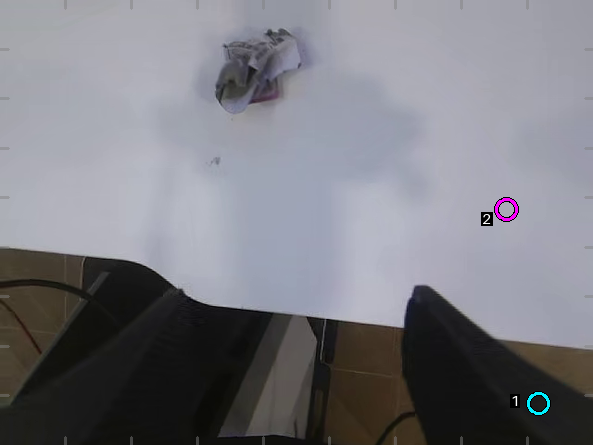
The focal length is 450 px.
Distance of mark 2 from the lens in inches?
Looks like 11.0 inches.

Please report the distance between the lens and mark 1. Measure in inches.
It's 2.7 inches away.

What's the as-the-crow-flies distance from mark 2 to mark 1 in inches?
That's roughly 9.1 inches.

